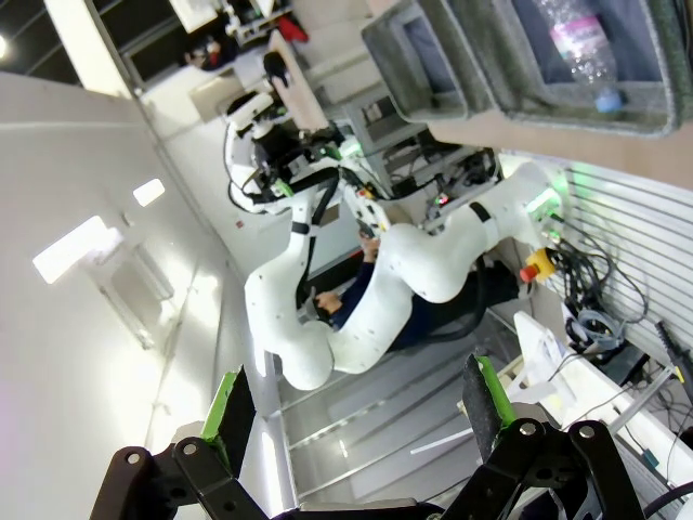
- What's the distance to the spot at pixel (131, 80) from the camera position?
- Approximately 5.26 m.
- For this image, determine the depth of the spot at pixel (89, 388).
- Approximately 1.77 m.
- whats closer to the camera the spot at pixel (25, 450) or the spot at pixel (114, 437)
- The spot at pixel (25, 450).
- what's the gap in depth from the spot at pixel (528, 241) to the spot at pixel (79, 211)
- Approximately 1.71 m.
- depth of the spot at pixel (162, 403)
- Approximately 2.36 m.
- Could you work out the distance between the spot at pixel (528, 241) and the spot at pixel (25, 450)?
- Approximately 1.94 m.
